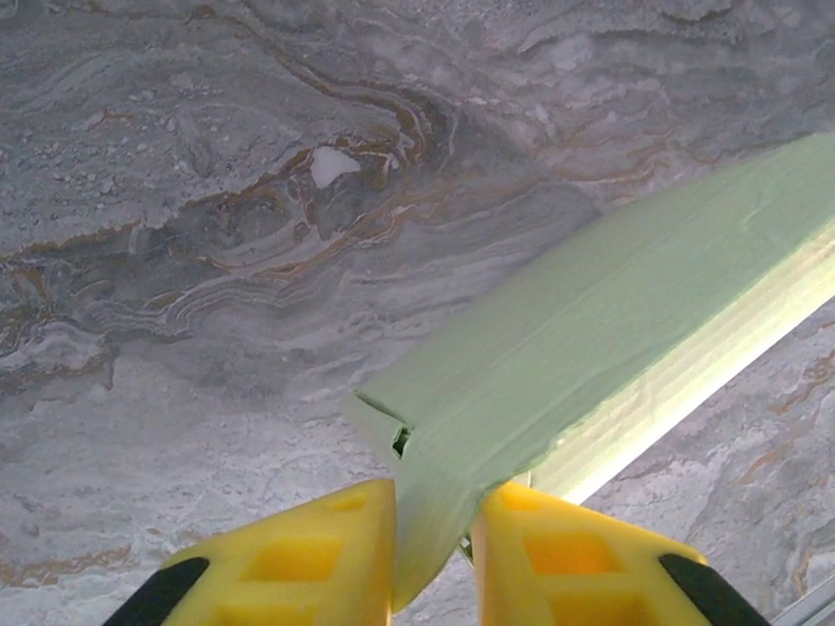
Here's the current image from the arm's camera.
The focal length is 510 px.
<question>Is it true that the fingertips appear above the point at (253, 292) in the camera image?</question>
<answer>no</answer>
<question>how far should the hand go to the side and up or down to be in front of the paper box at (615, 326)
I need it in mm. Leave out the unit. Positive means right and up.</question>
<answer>39, 22</answer>
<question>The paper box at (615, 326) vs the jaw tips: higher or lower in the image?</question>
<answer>higher</answer>
